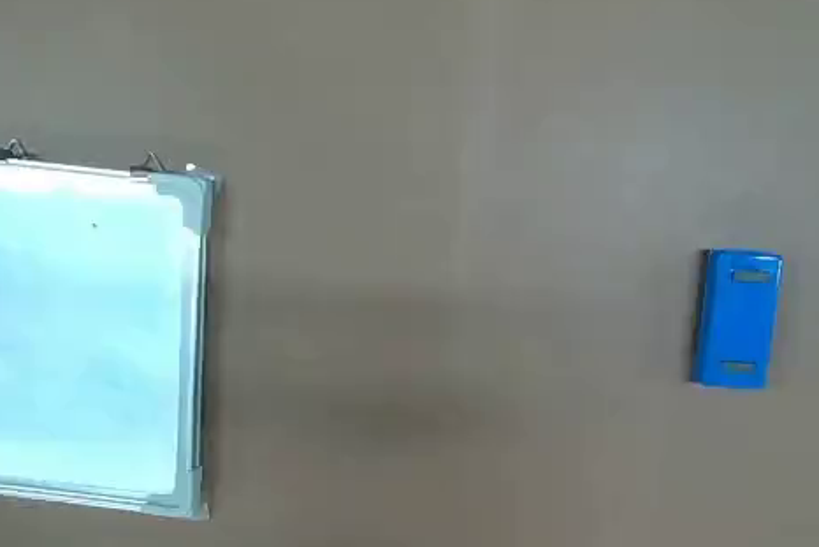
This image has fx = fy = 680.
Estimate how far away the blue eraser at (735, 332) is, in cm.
53.3
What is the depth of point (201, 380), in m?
0.584
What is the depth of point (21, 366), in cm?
58.5
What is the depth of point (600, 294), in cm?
56.7
